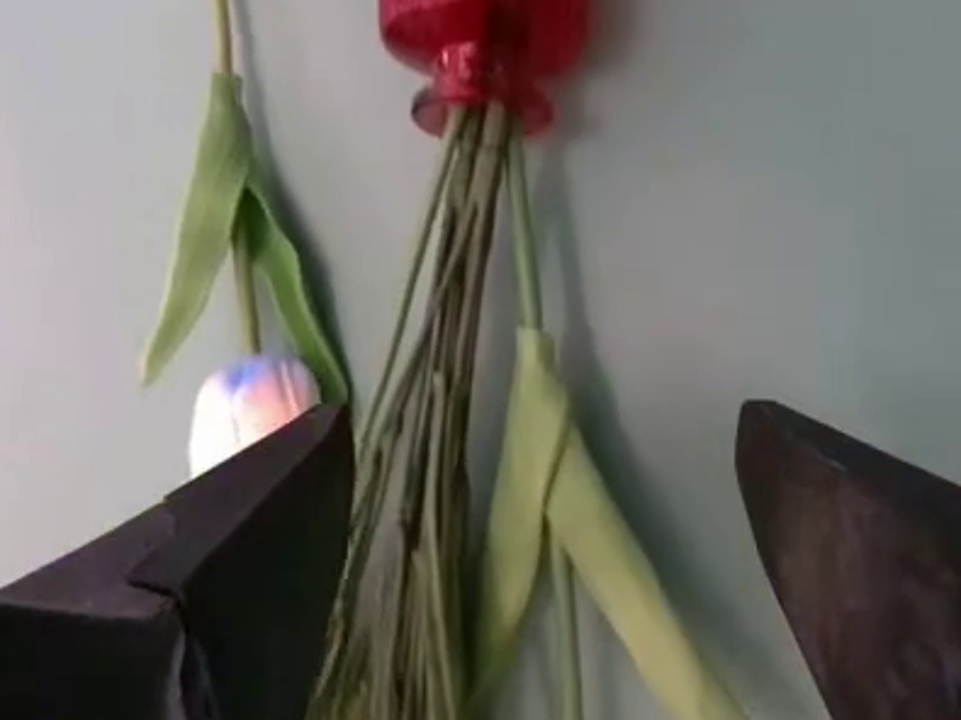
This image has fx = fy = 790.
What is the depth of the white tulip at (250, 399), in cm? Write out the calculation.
True size ≈ 3.5 cm
Edges: (191, 434), (304, 368)
Size in pixels = √((304 - 191)² + (434 - 368)²) = 131 px
Depth = focal length · true size / size in pixels = 790 · 3.5 / 131 = 21.1 cm
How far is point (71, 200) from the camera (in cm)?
27.4
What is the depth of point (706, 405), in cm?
18.8
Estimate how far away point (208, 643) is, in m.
0.063
